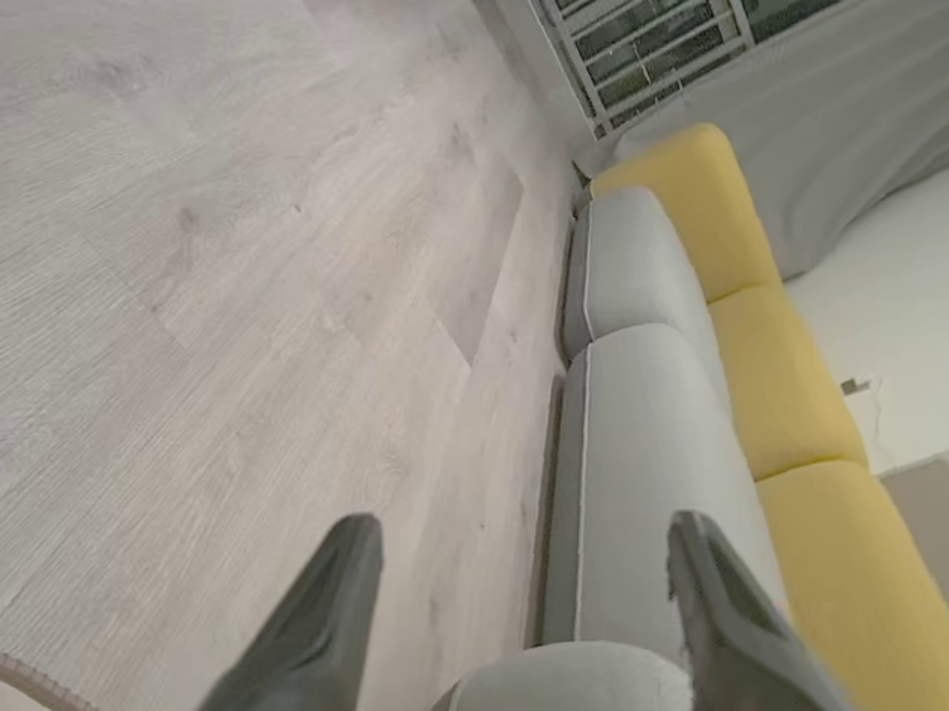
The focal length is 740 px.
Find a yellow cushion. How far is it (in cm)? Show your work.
Pixel: (685, 167)
Edge pixels: (651, 148), (720, 297)
Size in pixels = √((720 - 651)² + (297 - 148)²) = 164 px
Real size ≈ 64.8 cm
Distance = focal length × real size / size in pixels = 740 × 64.8 / 164 = 292.4 cm
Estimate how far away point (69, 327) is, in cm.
63.5
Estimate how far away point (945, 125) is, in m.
3.395
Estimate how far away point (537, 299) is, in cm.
201.2
